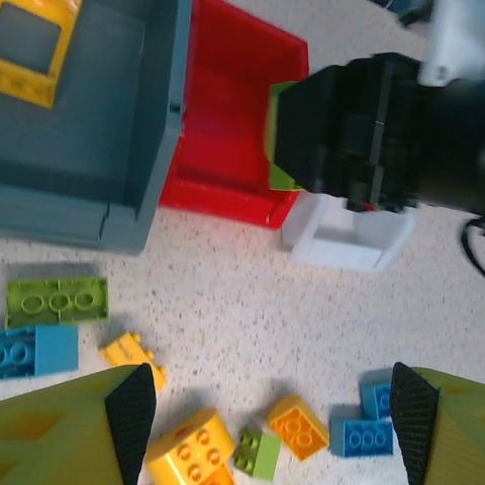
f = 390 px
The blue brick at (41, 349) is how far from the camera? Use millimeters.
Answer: Around 245 millimeters.
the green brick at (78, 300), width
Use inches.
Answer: Close to 1.2 inches.
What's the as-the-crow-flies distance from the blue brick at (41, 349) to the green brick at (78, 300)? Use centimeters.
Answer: Around 4.3 centimeters.
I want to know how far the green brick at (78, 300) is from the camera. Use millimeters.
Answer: Depth: 278 millimeters.
